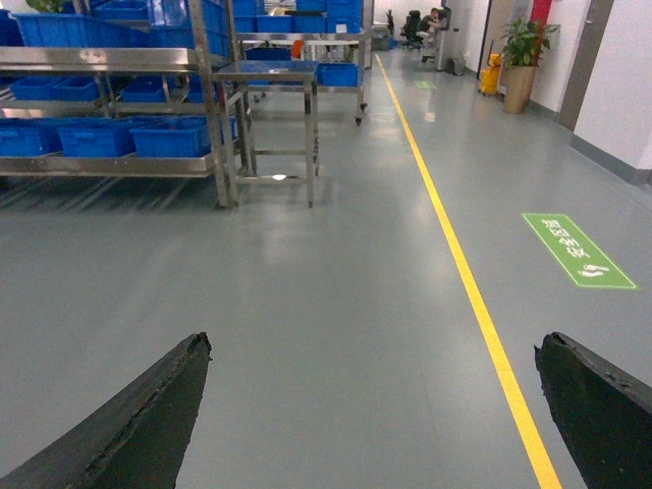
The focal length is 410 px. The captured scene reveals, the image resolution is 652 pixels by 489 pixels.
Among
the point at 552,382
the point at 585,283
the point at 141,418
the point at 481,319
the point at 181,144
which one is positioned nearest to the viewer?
the point at 141,418

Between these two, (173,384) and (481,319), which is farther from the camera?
(481,319)

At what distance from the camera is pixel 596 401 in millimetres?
81

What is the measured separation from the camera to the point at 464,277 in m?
1.92

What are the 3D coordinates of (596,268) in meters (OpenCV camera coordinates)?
(1.297, 0.074, 2.001)

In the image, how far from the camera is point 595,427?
8.1cm

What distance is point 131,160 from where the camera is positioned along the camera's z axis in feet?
7.51

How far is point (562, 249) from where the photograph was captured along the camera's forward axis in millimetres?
2159

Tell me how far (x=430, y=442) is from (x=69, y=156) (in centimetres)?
237.9

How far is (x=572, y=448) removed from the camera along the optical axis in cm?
8.9

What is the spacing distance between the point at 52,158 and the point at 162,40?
93.8 centimetres

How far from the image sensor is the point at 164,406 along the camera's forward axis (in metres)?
0.08

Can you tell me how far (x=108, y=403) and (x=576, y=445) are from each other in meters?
0.09

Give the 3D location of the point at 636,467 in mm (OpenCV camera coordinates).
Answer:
(54, 38, 73)

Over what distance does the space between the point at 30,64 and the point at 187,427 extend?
8.578 ft

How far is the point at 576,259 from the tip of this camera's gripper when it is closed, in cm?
232.8

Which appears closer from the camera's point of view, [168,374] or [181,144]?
[168,374]

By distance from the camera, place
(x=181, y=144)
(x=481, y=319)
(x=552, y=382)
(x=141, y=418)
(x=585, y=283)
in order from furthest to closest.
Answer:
(x=181, y=144), (x=585, y=283), (x=481, y=319), (x=552, y=382), (x=141, y=418)

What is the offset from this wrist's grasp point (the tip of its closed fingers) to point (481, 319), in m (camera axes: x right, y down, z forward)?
(0.594, 0.246, 1.557)

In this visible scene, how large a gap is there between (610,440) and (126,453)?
0.288 feet

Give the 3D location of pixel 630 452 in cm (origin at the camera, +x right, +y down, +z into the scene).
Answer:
(5.4, 3.6, 7.4)

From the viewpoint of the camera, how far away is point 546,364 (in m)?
0.10

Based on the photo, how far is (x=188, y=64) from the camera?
203.0cm

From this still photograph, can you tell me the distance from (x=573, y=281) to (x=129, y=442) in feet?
7.12

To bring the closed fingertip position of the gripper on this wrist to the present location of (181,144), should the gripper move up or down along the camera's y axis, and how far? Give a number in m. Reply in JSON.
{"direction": "up", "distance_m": 0.627}

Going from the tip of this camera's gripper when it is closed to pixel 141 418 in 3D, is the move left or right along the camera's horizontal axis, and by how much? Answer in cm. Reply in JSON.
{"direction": "left", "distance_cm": 4.2}

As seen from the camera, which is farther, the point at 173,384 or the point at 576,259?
the point at 576,259
